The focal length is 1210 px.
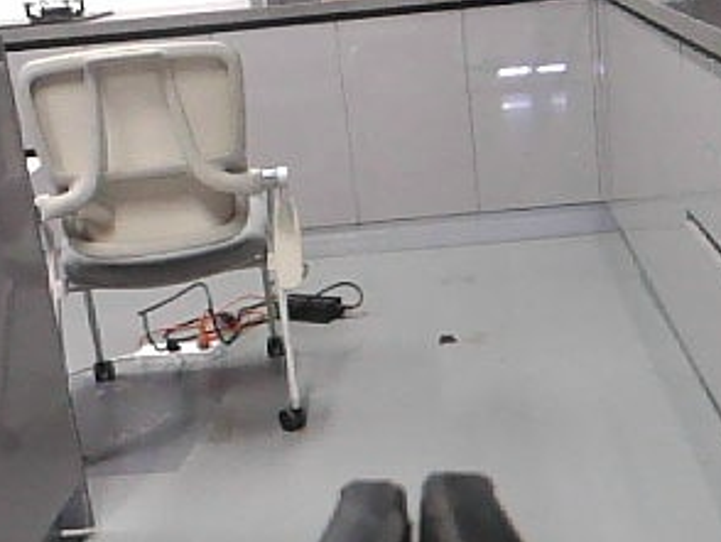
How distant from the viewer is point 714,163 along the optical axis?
79.59 inches

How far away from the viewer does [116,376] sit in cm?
311.1

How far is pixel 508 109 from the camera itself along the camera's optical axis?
375.1 centimetres

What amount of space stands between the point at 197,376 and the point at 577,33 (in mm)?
1580

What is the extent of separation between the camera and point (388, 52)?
3.72 metres

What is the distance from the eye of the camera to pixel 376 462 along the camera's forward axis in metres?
2.41

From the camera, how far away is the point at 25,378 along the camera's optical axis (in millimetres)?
2035

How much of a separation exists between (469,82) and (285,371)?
1241 mm

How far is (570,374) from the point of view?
273.2 cm

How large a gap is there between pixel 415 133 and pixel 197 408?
134.3cm

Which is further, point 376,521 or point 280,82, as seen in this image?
point 280,82

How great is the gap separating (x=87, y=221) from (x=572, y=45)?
176.4 cm

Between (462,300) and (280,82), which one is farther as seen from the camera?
(280,82)

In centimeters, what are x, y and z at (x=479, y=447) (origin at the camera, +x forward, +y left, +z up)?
(241.8, -23.9, -35.4)

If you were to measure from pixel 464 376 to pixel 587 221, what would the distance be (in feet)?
4.09

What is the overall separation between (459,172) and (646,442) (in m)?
1.64

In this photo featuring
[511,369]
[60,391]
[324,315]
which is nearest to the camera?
[60,391]

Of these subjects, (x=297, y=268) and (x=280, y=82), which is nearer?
(x=297, y=268)

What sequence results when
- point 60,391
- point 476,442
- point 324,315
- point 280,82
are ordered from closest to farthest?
1. point 60,391
2. point 476,442
3. point 324,315
4. point 280,82

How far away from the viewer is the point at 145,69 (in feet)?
7.72

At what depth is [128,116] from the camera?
240.7 centimetres

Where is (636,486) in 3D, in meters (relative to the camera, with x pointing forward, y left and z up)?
(2.167, -0.497, -0.389)

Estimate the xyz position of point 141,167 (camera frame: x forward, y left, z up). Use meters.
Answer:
(2.461, 0.440, 0.208)
